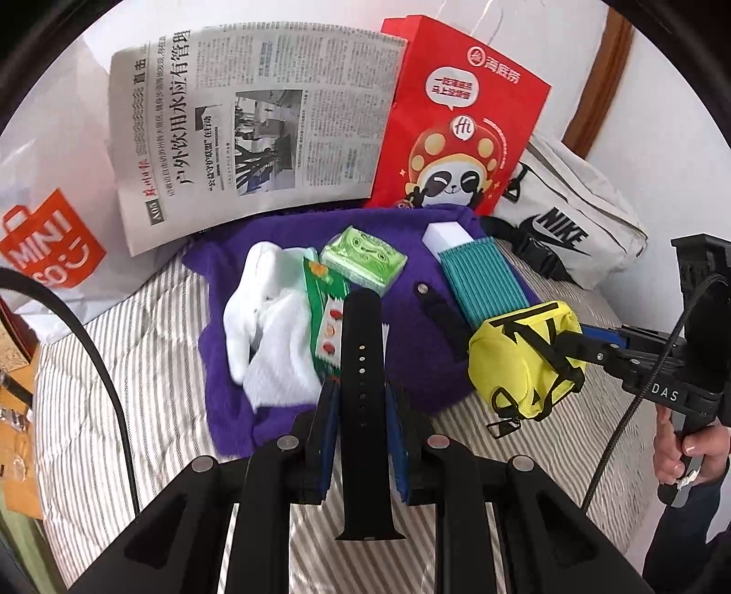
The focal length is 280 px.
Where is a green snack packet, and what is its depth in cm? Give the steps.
Position in the image: (364, 258)
Edge pixels: (332, 240), (396, 278)
Apparent size = sqrt((396 - 332)^2 + (278 - 240)^2) = 74 px
Physical size: about 7.5 cm
Depth = focal length * physical size / apparent size = 280 * 7.5 / 74 = 28.4 cm
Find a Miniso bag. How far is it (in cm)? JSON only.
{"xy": [519, 374], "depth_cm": 14.7}
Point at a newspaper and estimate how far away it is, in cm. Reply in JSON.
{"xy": [232, 122], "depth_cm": 18.2}
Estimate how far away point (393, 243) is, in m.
0.328
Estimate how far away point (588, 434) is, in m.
0.228
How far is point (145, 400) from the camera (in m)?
0.173
